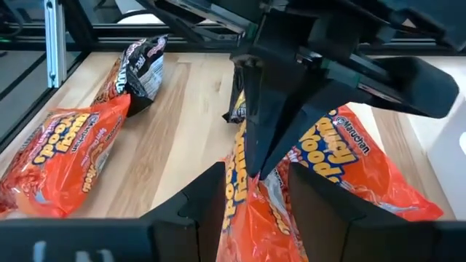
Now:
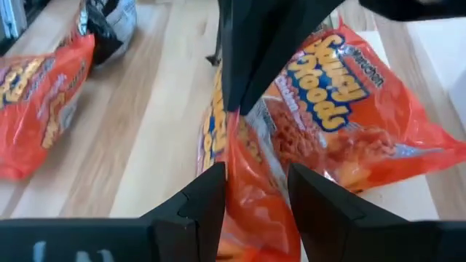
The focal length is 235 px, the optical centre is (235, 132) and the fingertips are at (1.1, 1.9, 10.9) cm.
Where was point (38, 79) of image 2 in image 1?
[85, 133]
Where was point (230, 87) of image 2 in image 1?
[254, 158]
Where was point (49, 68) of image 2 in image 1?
[94, 123]
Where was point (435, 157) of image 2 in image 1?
[411, 214]
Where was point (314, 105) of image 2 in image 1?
[313, 165]
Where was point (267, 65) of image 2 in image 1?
[284, 143]
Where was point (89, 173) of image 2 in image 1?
[118, 212]
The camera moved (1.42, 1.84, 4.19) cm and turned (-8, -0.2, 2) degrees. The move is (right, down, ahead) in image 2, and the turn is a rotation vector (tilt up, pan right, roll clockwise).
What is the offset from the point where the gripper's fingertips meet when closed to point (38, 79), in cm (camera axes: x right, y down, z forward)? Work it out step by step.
Match in image 1: (85, 133)
Lens distortion: small
Corrected for the turn = (85, 133) rotated by (8, 0.2, -2) degrees = (85, 105)
Shift in x = 85 − 38 = 47 px
Pixels from centre = 85 − 235 = -150 px
Depth = (focal length × move right − pixels from centre × move ahead) ÷ shift = (235 × 1.42 − (-150) × 4.19) ÷ 47 = (333.7 − (-628.5)) ÷ 47 = 962.2 ÷ 47 = 20.5 cm
Right of the camera ≈ -17.4 cm
Down from the camera ≈ -4.7 cm
From the fingertips = (right, down, depth) − fingertips = (-17.4, -4.7, 20.5) − (1.1, 1.9, 10.9) = (-18.5, -6.6, 9.6) cm
Between the fingers? no
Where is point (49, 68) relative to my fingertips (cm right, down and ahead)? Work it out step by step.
Match in image 1: (94, 123)
Lens distortion: small
Corrected for the turn = (94, 123) rotated by (8, 0.2, -2) degrees = (92, 95)
Shift in x = 92 − 49 = 43 px
Pixels from centre = 92 − 235 = -143 px
Depth = (focal length × move right − pixels from centre × move ahead) ÷ shift = (235 × 1.42 − (-143) × 4.19) ÷ 43 = (333.7 − (-599.17)) ÷ 43 = 932.87 ÷ 43 = 21.7 cm
Right of the camera ≈ -17.4 cm
Down from the camera ≈ -6.1 cm
From the fingertips = (right, down, depth) − fingertips = (-17.4, -6.1, 21.7) − (1.1, 1.9, 10.9) = (-18.5, -8.0, 10.8) cm
Between the fingers? no
